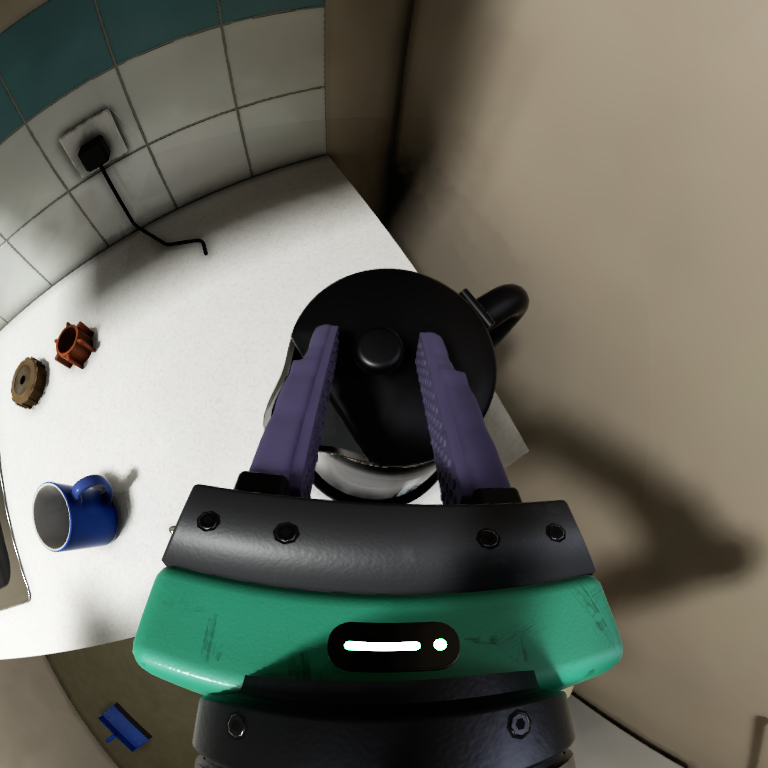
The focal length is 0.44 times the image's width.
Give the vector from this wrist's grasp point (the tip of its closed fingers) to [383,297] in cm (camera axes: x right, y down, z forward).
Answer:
(0.3, -2.9, 2.1)

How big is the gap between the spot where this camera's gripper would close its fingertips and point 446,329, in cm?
4.3

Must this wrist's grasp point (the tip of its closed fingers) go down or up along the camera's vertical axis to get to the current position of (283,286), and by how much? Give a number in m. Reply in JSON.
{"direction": "up", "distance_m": 0.114}

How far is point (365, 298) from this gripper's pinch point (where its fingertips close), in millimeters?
35

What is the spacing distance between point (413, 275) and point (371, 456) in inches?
4.33

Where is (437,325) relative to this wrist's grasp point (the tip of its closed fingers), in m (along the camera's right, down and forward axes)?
(0.033, -0.012, 0.017)

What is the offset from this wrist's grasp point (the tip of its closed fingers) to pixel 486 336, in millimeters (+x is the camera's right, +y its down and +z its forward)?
(62, -8, 23)

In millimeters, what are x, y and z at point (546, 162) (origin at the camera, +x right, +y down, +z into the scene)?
(200, -272, 323)

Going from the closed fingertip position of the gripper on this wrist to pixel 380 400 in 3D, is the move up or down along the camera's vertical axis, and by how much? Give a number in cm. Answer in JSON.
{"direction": "down", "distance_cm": 2.8}

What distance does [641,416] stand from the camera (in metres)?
0.361

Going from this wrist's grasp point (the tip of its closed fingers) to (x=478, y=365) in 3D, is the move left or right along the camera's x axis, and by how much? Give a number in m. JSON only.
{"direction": "right", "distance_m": 0.055}

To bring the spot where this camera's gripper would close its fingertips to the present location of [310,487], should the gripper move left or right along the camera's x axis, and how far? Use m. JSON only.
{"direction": "left", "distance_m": 0.018}

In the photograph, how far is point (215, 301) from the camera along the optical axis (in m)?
0.425

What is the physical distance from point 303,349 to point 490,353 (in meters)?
0.104

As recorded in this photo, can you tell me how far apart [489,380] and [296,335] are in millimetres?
108

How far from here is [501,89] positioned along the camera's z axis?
30.5 cm

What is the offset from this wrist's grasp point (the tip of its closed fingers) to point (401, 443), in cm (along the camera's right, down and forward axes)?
(1.2, 4.9, -0.3)

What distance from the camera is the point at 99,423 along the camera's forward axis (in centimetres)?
35.3

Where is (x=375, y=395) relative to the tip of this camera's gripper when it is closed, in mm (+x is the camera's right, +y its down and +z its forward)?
(-1, 26, 2)

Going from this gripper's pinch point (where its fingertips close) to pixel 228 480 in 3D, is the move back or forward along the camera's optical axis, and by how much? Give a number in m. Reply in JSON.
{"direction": "forward", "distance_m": 0.186}
